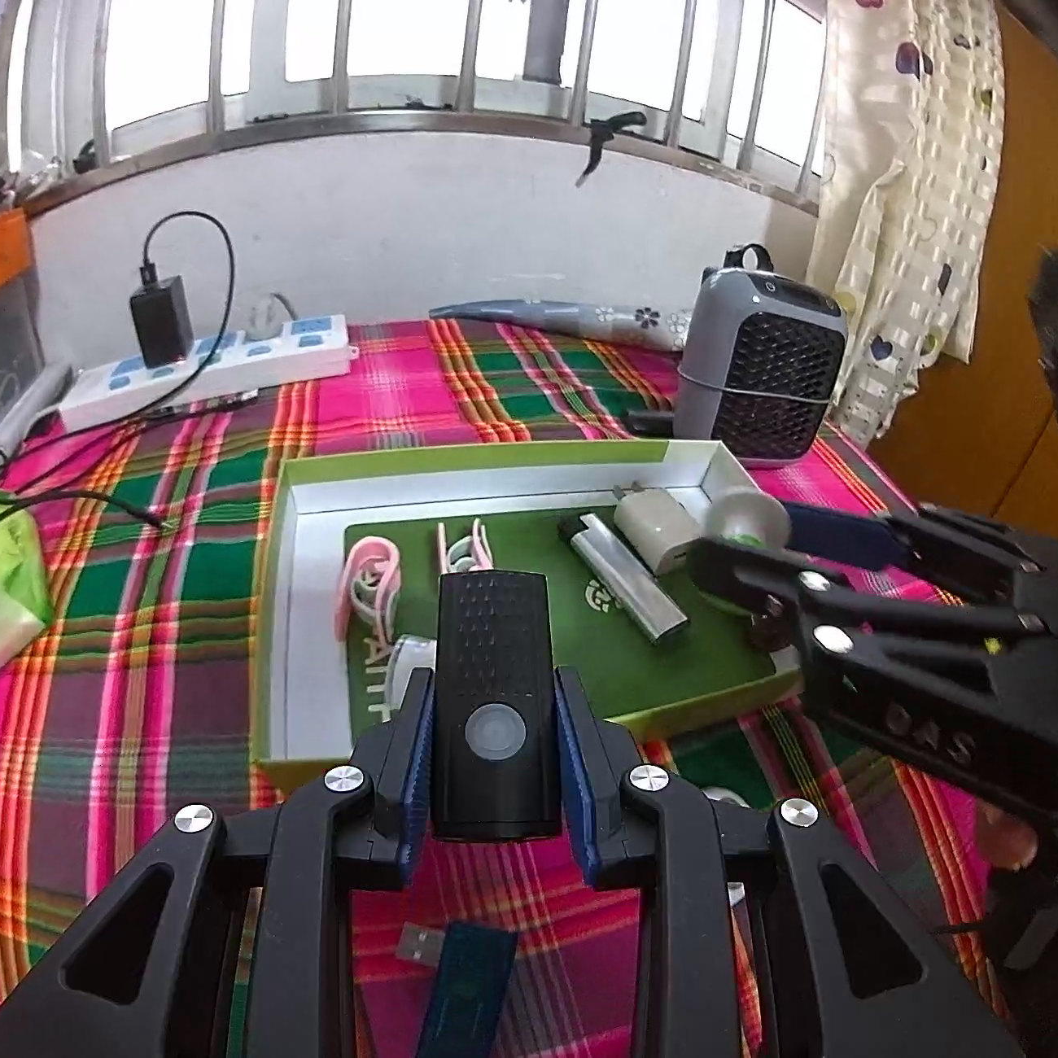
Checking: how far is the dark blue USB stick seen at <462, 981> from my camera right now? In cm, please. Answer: 10.3cm
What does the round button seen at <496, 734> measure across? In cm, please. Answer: 1.2cm
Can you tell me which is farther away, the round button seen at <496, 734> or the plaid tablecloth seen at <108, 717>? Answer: the plaid tablecloth
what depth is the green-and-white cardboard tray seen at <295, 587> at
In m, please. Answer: 0.212m
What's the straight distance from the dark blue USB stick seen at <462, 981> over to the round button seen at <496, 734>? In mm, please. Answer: 83mm
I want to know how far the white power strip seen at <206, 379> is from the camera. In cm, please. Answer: 31.7cm
